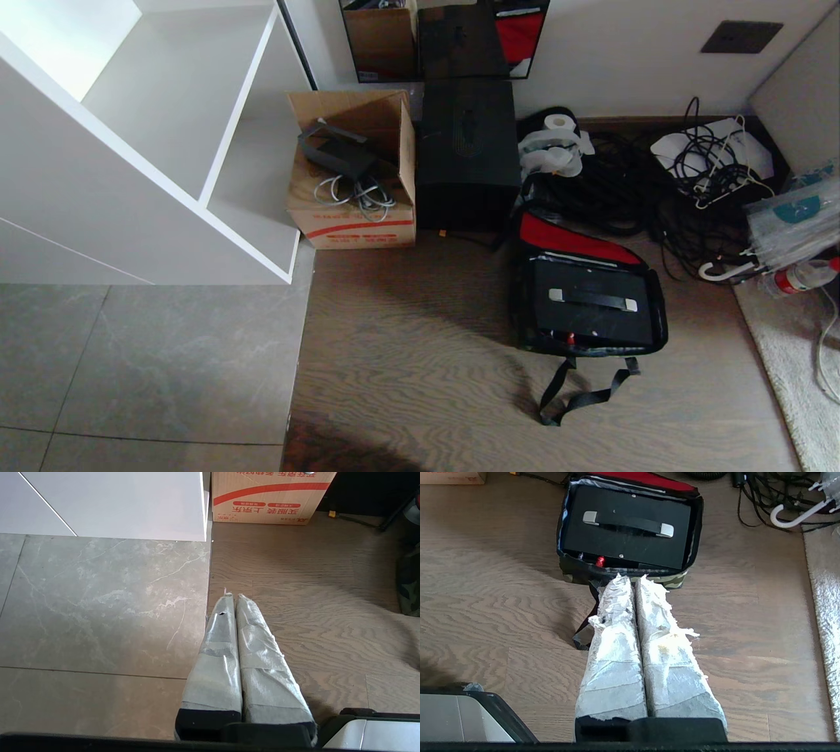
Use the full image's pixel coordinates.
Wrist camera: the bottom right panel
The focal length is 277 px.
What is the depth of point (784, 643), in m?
0.671
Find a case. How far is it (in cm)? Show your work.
Pixel: (629, 540)
Edge pixels: (558, 517), (698, 545)
Size in pixels = √((698 − 558)² + (545 − 517)²) = 143 px
True size ≈ 30.3 cm
Depth = focal length × true size / size in pixels = 277 × 30.3 / 143 = 58.7 cm
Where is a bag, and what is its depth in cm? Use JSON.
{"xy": [672, 580], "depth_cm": 60.5}
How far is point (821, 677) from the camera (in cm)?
65.7
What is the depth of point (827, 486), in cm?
59.8
